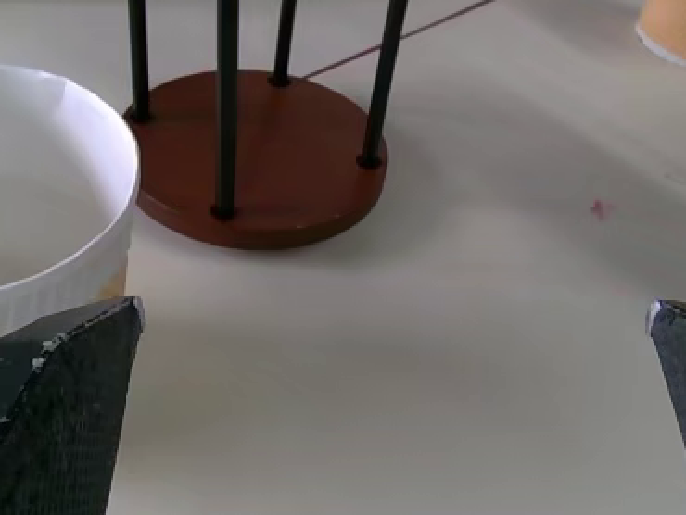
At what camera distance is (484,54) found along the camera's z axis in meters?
0.383

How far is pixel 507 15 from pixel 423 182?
16.0cm

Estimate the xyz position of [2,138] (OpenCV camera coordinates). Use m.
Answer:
(-0.086, -0.030, 0.183)

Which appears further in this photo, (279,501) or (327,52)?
(327,52)

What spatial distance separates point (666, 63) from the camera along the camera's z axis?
412 mm

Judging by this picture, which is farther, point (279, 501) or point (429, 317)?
point (429, 317)

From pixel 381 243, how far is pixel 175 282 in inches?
3.15

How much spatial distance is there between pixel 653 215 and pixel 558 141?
56 millimetres

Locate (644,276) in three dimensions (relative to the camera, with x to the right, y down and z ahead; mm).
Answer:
(121, 8, 297)

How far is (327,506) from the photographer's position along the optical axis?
8.40 inches

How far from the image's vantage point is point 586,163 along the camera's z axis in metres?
0.339

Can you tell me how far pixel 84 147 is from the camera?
18.2 cm

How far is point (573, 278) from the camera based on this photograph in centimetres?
28.8

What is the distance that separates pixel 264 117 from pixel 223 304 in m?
0.093

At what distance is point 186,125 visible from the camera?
0.297 meters

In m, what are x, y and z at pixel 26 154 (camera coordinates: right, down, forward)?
(-0.081, -0.027, 0.185)

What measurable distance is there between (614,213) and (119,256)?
0.227 m

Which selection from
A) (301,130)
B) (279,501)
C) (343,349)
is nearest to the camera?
(279,501)

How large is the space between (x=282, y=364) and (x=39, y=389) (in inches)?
6.83

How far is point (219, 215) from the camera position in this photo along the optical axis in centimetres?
26.7

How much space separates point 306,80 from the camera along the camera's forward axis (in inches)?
12.97

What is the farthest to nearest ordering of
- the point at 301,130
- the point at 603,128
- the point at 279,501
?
the point at 603,128 → the point at 301,130 → the point at 279,501

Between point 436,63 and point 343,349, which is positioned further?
point 436,63
